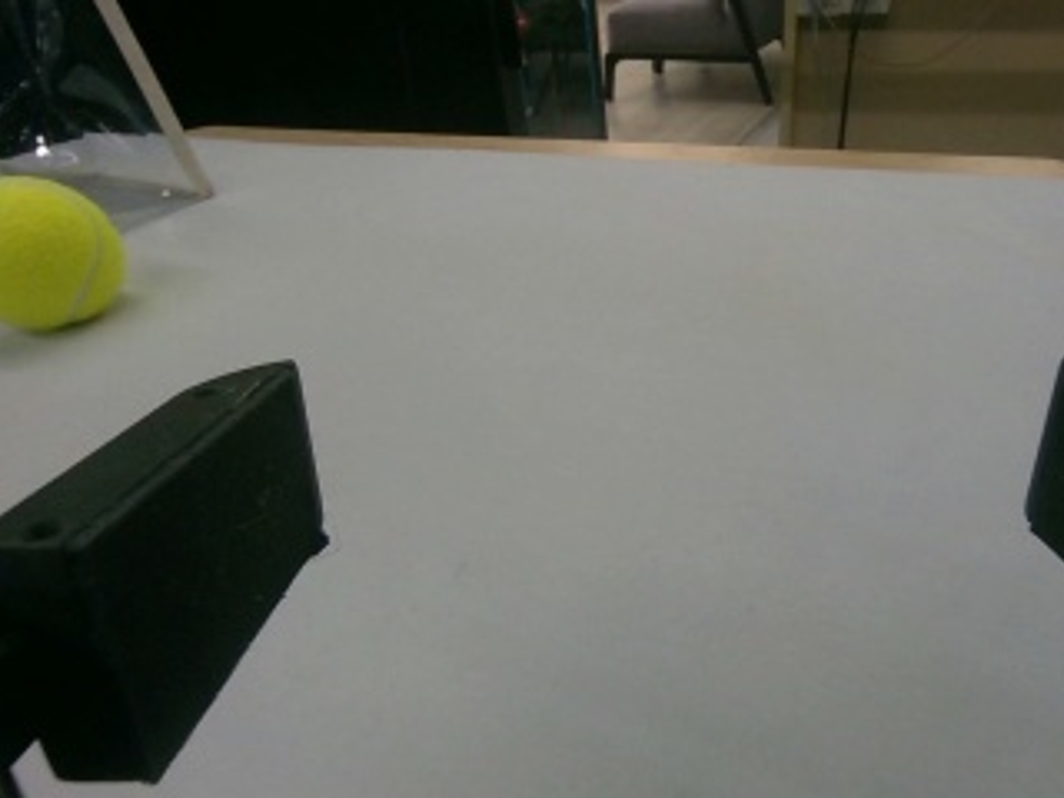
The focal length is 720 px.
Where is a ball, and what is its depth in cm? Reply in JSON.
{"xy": [28, 251], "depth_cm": 29.9}
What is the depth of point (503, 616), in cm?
18.1
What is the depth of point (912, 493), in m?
0.209
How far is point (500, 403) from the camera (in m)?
0.256
